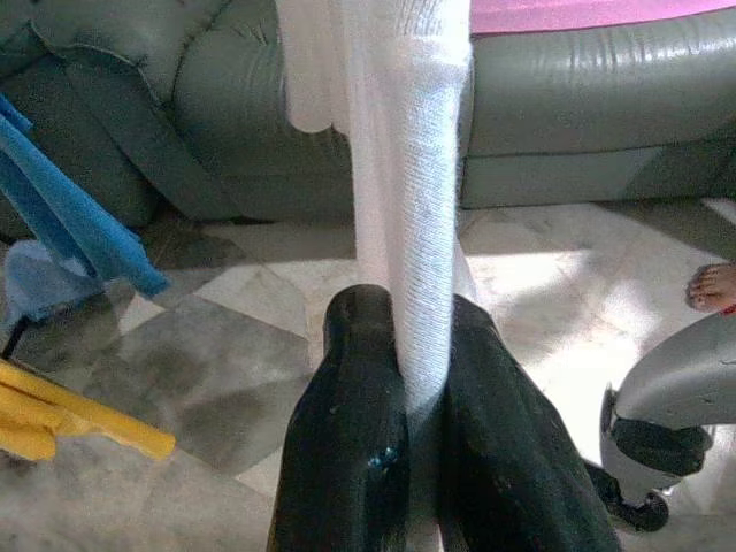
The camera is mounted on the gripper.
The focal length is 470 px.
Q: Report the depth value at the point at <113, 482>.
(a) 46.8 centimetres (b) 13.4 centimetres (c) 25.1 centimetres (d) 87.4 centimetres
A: d
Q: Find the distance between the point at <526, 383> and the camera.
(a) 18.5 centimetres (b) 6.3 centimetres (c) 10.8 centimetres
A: b
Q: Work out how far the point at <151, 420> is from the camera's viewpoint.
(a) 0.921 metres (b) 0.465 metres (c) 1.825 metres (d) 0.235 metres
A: a
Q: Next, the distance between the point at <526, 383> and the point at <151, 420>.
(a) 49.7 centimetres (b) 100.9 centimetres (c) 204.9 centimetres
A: b
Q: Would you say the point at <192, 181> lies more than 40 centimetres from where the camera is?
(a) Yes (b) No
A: a
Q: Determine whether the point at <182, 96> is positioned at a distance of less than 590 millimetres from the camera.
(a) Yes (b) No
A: b
